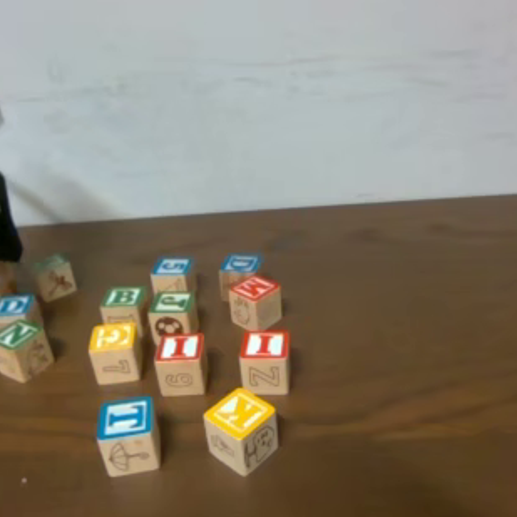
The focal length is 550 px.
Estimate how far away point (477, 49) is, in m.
0.54
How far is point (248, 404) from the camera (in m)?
0.31
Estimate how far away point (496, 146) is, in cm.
58.9
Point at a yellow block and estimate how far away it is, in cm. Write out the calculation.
Pixel: (241, 412)
Edges: (221, 429), (257, 398)
Size in pixels = √((257 - 221)² + (429 - 398)²) = 48 px
Real size ≈ 2.8 cm
Distance = focal length · real size / size in pixels = 550 · 2.8 / 48 = 32.1 cm
